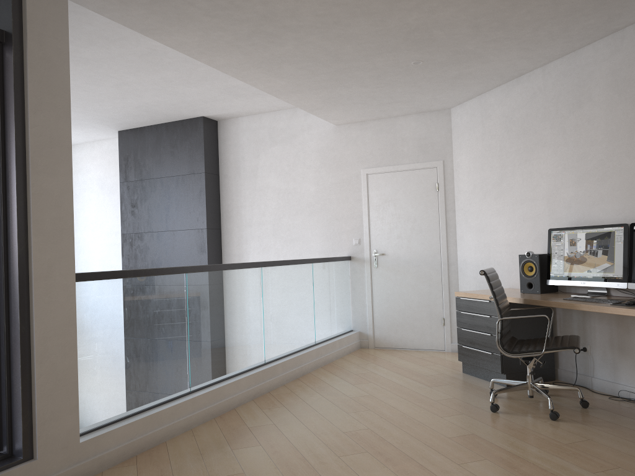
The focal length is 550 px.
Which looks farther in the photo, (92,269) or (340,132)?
(92,269)

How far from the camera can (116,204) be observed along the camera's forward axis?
8.28m

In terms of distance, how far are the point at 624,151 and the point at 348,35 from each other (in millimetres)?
2178

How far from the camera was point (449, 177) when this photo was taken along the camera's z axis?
20.0 ft

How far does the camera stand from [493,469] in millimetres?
2856

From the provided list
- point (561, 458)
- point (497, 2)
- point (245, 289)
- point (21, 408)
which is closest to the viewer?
point (21, 408)

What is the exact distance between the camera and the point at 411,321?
6.29m

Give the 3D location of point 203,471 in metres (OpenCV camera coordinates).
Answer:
(-0.62, 1.26, 2.97)

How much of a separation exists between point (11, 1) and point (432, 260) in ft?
15.4

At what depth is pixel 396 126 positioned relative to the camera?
638cm

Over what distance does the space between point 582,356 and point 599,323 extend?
1.12ft

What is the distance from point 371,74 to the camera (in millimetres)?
4800

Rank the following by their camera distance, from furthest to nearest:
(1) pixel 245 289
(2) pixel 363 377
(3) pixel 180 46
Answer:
(2) pixel 363 377 → (1) pixel 245 289 → (3) pixel 180 46

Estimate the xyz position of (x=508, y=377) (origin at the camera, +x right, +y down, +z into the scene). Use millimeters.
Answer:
(1564, 1143, 4495)

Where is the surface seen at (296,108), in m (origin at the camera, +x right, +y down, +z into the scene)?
(-0.26, -1.64, 6.96)

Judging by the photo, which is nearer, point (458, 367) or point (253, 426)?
point (253, 426)

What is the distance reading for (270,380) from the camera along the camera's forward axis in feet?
15.3

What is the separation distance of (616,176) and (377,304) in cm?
308

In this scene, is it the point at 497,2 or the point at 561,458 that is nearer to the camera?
the point at 561,458

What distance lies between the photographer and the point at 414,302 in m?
6.28

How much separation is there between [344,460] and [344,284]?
137 inches

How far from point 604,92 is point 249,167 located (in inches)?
172

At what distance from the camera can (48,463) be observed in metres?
2.75
